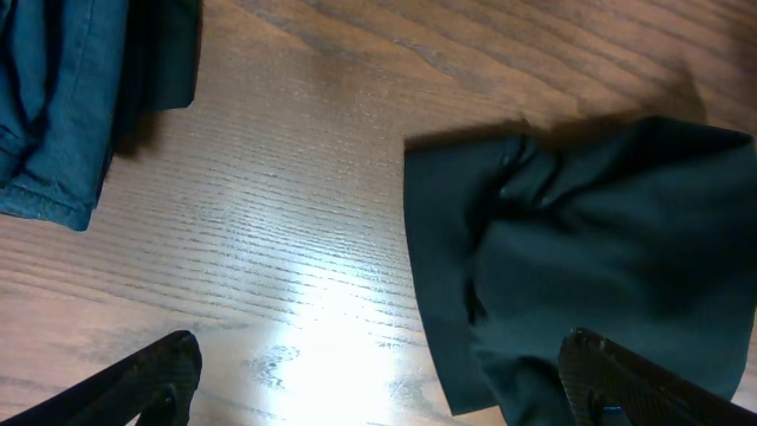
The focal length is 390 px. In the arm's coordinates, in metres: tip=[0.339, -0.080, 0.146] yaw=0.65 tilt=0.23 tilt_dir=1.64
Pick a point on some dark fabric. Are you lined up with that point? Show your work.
Dark fabric: at (595, 237)
Spot straight below the gripper: (347, 202)
Gap right in the picture ≈ 0.144 m
Gap up in the picture ≈ -0.014 m
Picture right, in the arm's axes = (cos(yaw), sin(yaw)) = (cos(0.65), sin(0.65)) = (0.796, 0.605)
Picture up, in the arm's axes = (-sin(yaw), cos(yaw)) = (-0.605, 0.796)
Move = gap right × picture right + gap up × picture up = 0.144 × (0.796, 0.605) + (-0.014) × (-0.605, 0.796) = (0.123, 0.076) m
Target = tip + move = (0.339, -0.080) + (0.123, 0.076) = (0.462, -0.004) m
Distance to move = √(0.123² + 0.076²) = 0.145 m
Lined up (within 0.02 m)? 0.145 ≥ 0.02, so no
